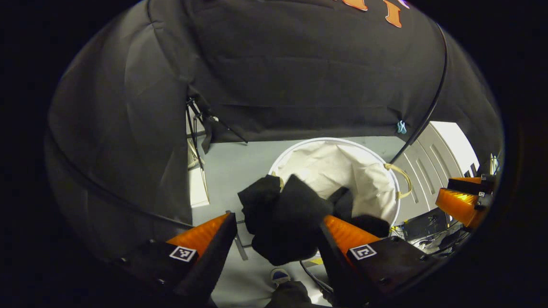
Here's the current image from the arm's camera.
- quick check: point [400, 141] or point [300, 74] closer to cam?
- Point [300, 74] is nearer the lens.
- Compute the depth of point [386, 84] in camera coordinates.
- Close to 666mm.
- Can you see whether point [304, 44] or point [185, 250] is farther from the camera?
- Point [304, 44] is more distant.
- How far away does point [275, 108] sit from the point where this was shot?
- Looks like 870mm.
- How distant is point [165, 204] from point [185, 250]?
- About 668mm apart.
- What's the range from the camera to point [165, 204]?
- That's 530mm.
